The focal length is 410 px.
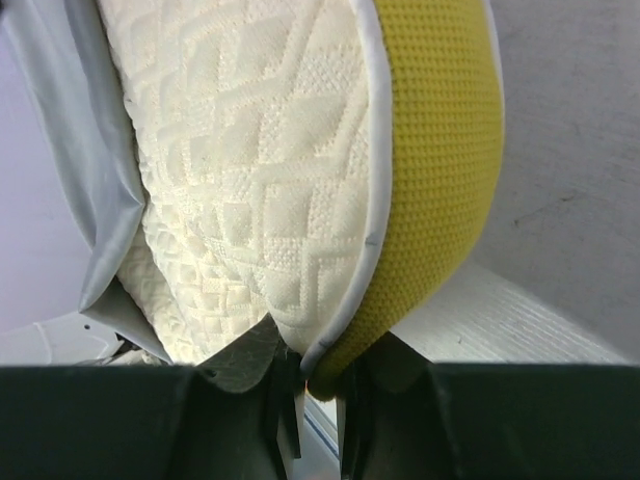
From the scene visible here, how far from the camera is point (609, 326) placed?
0.116m

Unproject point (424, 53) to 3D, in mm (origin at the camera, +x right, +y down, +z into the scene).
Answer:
(17, -30, 66)

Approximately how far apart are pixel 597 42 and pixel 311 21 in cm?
6.7

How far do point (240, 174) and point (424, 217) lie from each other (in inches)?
1.68

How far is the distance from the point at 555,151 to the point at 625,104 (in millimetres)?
19

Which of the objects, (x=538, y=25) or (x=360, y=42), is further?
(x=538, y=25)

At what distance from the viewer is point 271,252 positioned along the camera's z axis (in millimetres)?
90

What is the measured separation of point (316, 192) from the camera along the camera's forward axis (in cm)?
7.8

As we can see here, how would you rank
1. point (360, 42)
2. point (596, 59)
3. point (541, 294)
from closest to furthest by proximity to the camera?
1. point (360, 42)
2. point (596, 59)
3. point (541, 294)

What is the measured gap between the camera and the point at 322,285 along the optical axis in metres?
0.083

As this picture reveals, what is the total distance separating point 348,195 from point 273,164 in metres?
0.019

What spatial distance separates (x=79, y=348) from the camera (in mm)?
485

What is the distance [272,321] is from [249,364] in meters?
0.027

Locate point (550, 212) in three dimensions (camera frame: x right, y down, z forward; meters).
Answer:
(0.067, -0.008, 0.116)

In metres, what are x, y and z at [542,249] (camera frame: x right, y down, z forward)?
(0.068, 0.003, 0.123)

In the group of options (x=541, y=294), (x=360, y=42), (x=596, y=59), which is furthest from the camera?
(x=541, y=294)

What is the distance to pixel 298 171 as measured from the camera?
80mm

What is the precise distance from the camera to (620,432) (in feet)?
0.094

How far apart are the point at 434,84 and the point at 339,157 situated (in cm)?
2.0

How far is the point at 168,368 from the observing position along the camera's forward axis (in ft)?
0.107

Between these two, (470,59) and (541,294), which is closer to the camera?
(470,59)

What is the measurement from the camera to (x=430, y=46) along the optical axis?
0.216ft

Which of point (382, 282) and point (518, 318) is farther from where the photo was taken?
point (518, 318)
